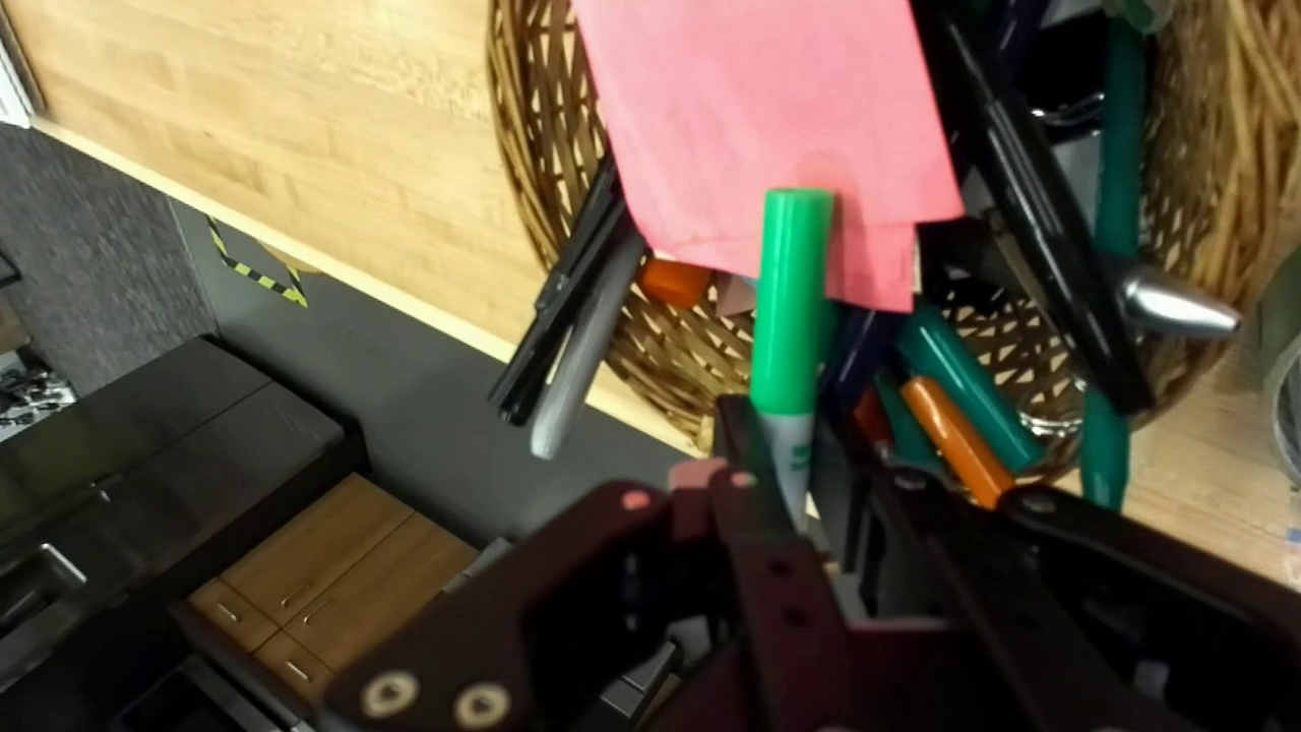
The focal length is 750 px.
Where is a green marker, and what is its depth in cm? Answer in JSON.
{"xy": [793, 294], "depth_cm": 14.2}
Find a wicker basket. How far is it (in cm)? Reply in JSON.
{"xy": [535, 141], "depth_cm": 20.5}
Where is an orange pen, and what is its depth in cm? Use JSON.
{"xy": [954, 437], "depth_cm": 16.5}
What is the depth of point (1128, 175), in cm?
14.7
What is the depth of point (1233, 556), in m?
0.271
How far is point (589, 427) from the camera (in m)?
2.061
